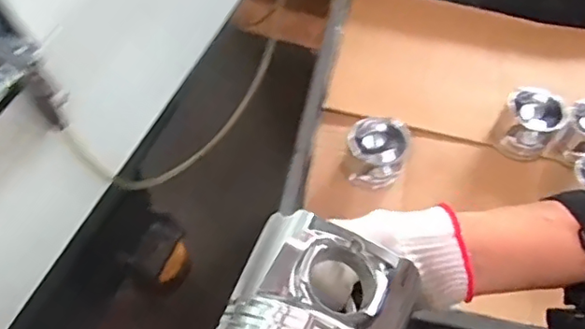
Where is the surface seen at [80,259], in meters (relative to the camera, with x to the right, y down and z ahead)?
(-0.474, 0.213, 1.281)

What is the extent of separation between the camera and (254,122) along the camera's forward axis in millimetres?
1497

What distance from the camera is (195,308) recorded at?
1408 mm

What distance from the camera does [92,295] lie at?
1.291 metres

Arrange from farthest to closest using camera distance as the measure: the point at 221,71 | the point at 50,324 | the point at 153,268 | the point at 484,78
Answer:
the point at 221,71 → the point at 153,268 → the point at 50,324 → the point at 484,78

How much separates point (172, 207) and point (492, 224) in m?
1.077

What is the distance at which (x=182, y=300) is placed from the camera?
54.97 inches

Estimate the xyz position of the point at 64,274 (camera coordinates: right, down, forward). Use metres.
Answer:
(-0.502, 0.242, 1.261)

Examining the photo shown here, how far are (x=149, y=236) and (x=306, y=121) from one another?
0.618m

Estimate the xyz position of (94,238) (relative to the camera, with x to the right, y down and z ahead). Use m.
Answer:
(-0.448, 0.168, 1.296)

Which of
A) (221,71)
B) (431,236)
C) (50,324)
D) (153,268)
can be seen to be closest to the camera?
(431,236)

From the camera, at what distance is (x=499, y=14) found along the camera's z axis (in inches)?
46.58

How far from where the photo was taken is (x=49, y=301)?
4.058 ft

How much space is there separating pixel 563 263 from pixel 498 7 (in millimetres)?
924

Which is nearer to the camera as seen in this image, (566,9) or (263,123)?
(566,9)

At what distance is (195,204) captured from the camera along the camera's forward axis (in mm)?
1383

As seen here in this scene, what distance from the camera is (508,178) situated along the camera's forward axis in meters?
0.975

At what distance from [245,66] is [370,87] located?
2.178 feet

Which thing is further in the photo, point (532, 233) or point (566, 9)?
point (566, 9)

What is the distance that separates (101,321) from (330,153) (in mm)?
705

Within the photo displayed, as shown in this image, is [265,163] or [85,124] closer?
[85,124]

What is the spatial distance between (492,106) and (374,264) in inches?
34.54

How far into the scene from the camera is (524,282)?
0.369 metres
